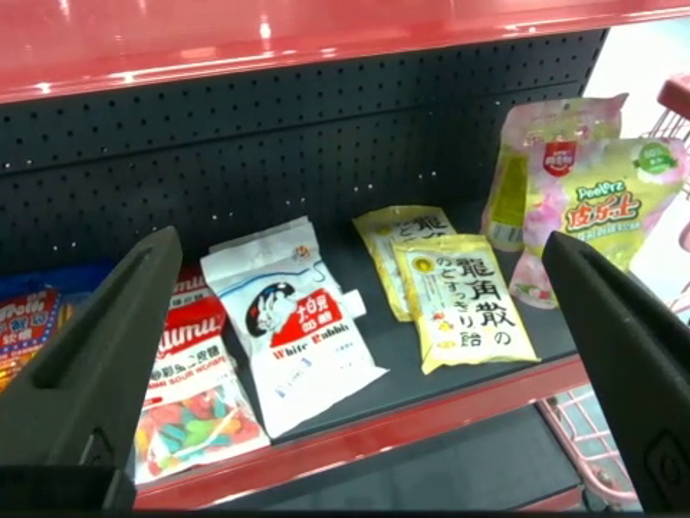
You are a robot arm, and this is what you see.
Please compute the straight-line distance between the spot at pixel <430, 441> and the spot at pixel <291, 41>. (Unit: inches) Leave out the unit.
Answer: 32.7
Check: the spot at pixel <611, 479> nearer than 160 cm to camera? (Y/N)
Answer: Y
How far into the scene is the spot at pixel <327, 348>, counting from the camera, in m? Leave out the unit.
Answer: 0.506
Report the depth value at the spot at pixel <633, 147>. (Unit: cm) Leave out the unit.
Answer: 50.9
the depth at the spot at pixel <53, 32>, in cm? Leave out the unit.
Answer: 16.0
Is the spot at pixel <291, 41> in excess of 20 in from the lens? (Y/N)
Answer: N
